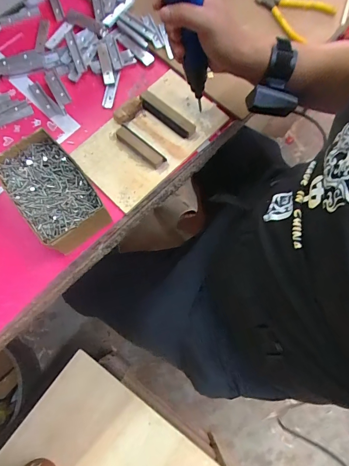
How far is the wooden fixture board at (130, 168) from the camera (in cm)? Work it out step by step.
Endpoints: (99, 189), (207, 98)
Real span ≈ 24.0 cm
Apparent span = √((207 - 99)² + (189 - 98)²) = 141 px
Focal length ≈ 320 px
Distance from the camera = focal length · real span / apparent span = 320 · 24.0 / 141 = 54.5 cm
